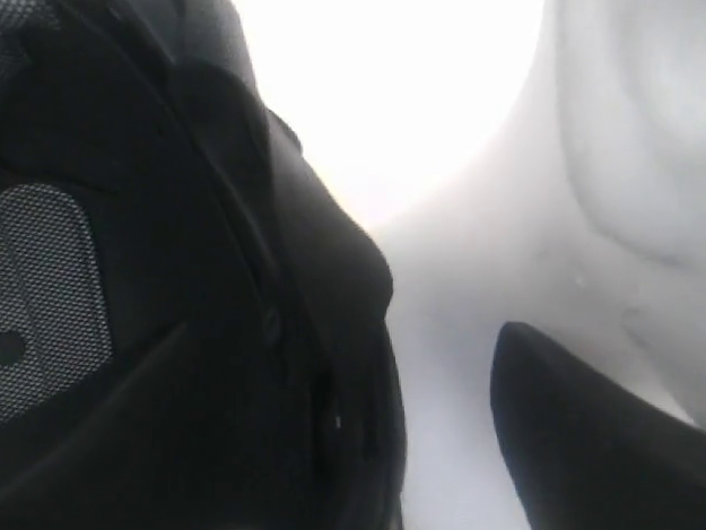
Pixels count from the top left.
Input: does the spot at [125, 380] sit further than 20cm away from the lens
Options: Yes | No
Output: No
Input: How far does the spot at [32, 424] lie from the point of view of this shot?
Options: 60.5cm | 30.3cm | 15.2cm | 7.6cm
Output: 7.6cm
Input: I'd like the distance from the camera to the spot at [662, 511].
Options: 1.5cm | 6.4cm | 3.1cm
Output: 6.4cm
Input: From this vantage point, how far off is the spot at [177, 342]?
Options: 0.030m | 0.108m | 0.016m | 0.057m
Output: 0.108m
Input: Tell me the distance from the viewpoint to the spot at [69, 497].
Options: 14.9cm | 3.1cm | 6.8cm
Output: 6.8cm
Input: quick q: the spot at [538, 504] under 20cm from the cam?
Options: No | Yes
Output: Yes
